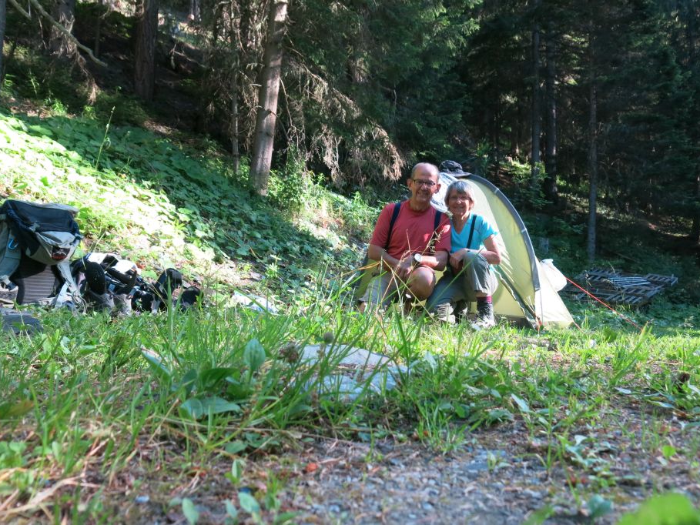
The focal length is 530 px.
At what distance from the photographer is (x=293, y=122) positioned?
1093cm

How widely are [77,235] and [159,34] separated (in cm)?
1074

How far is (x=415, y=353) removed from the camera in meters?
2.08

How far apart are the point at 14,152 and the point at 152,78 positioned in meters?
7.84

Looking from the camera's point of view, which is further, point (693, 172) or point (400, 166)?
point (693, 172)

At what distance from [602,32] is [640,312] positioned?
1053 cm

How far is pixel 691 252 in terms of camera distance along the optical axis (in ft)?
69.1

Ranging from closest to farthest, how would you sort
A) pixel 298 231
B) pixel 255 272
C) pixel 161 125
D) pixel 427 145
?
1. pixel 255 272
2. pixel 298 231
3. pixel 161 125
4. pixel 427 145

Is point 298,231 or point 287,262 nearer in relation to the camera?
point 287,262

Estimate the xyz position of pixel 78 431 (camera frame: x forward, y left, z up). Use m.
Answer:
(1.26, 0.64, -0.40)

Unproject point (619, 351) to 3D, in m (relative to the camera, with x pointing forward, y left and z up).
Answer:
(2.53, -1.29, -0.42)

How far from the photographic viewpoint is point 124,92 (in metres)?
13.0

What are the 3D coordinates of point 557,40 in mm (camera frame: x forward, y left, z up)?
(19858, -7761, 8325)

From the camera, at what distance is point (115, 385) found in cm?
165

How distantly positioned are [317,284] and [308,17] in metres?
8.55

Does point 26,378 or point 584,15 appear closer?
point 26,378

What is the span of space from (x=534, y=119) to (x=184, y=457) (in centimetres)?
2113

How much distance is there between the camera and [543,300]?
635 centimetres

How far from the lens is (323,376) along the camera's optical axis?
168cm

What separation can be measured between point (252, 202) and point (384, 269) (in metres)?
5.85

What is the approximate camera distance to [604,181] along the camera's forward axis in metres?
20.2

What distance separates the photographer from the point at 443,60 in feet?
45.5

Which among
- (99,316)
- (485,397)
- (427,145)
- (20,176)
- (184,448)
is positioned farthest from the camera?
(427,145)
